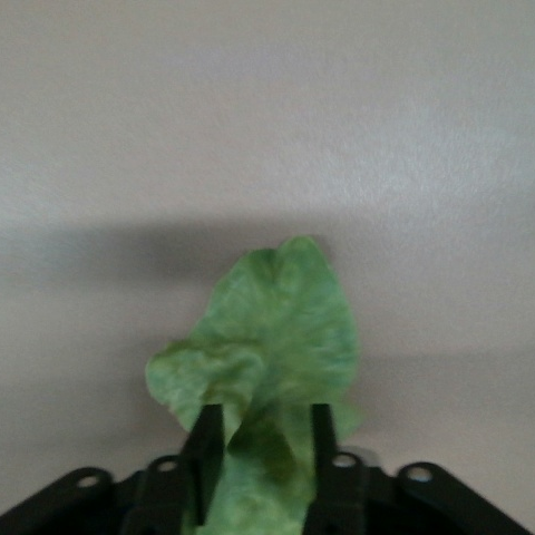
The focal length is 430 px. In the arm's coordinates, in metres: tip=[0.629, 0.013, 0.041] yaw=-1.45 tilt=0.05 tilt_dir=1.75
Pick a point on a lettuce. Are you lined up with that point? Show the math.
Lettuce: pixel (265, 363)
Spot straight below the gripper: (266, 426)
Offset right in the picture ~ 0.000 m
Offset up in the picture ~ 0.022 m
Picture right, in the arm's axes = (cos(yaw), sin(yaw)) = (cos(-1.45), sin(-1.45)) = (0.121, -0.993)
Picture up, in the arm's axes = (-sin(yaw), cos(yaw)) = (0.993, 0.121)
Move = offset right * picture right + offset up * picture up = 0.000 * (0.121, -0.993) + 0.022 * (0.993, 0.121) = (0.022, 0.003) m
Goal = tip + move = (0.629, 0.013) + (0.022, 0.003) = (0.651, 0.016) m
Length of the move = sqrt(0.022**2 + 0.003**2) = 0.022 m
Lined up (within 0.02 m)? 0.022 >= 0.02, so no
